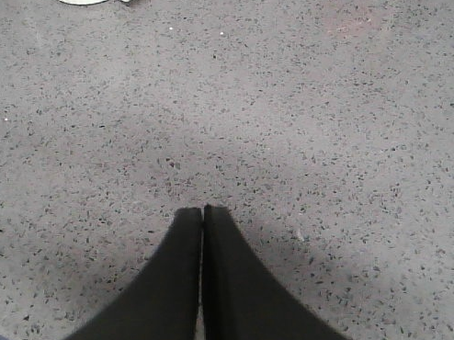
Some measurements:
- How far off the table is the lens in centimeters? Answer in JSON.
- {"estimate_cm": 23.6}
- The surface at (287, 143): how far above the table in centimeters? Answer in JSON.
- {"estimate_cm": 0.0}
